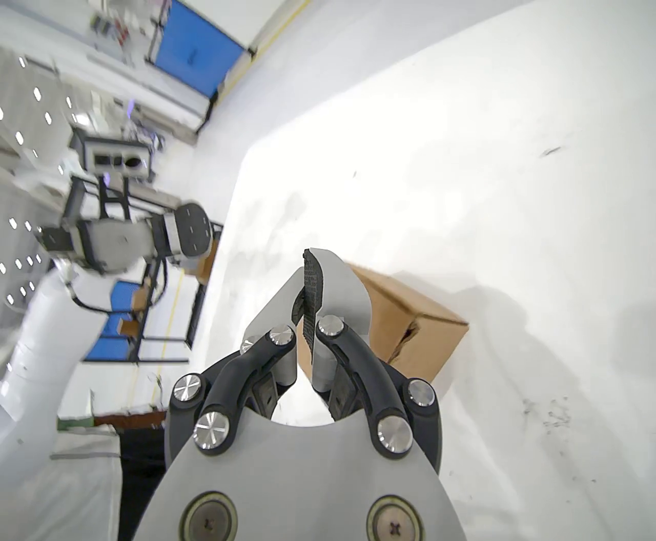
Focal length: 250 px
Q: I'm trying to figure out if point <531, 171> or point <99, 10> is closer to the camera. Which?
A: Point <531, 171>.
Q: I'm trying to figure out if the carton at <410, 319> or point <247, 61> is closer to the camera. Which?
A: The carton at <410, 319>.
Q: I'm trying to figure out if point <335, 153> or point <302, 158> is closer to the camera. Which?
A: Point <335, 153>.
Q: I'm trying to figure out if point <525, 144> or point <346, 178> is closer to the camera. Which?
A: Point <525, 144>.
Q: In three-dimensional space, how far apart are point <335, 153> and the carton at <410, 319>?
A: 10.8 in.
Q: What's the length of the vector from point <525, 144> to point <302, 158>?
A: 11.7 in.
